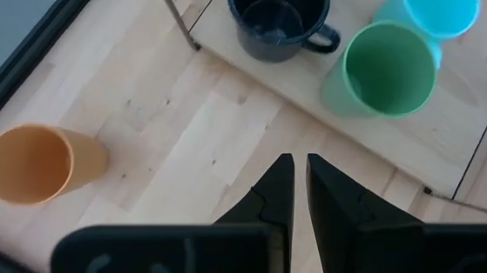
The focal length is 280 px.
Operator: If a crop box centered on the orange cup at (50, 159) were slid until it was centered on the green cup at (380, 82), would it slide left or right?
[a] right
[b] left
Robot: [a] right
Operator: In a mirror-image copy of the picture, is the orange cup at (50, 159) farther right than the bright blue mug at (432, 3)?
[a] no
[b] yes
Robot: [b] yes
